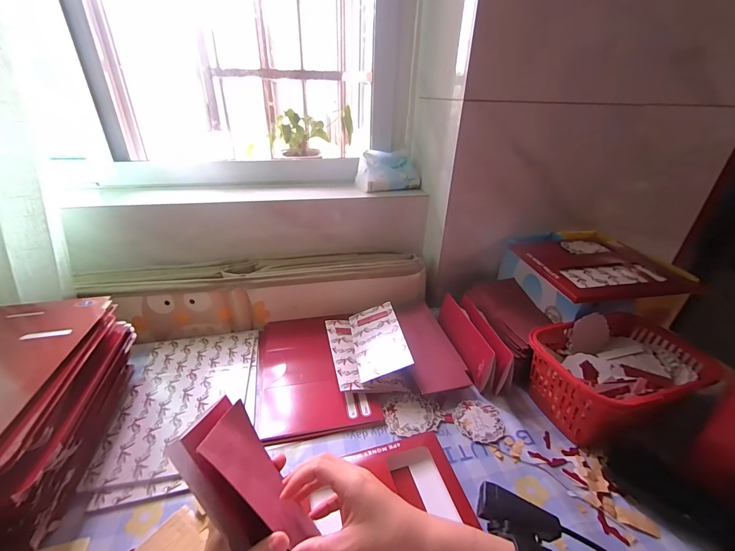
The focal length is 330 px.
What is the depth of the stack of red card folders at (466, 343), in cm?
57.5
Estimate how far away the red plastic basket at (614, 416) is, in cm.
48.4
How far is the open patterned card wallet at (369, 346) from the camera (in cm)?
57.2
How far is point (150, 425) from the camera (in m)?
0.498
